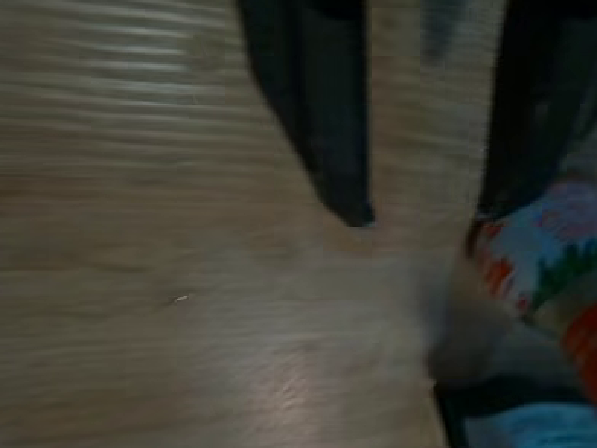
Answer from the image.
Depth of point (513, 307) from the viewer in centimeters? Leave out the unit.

19.1

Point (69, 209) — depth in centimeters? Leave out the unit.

16.0

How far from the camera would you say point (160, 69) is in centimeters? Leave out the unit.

14.6

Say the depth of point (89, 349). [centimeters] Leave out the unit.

18.9

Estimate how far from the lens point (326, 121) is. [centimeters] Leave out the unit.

8.3

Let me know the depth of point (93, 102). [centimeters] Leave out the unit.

14.6

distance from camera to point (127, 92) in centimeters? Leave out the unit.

14.7

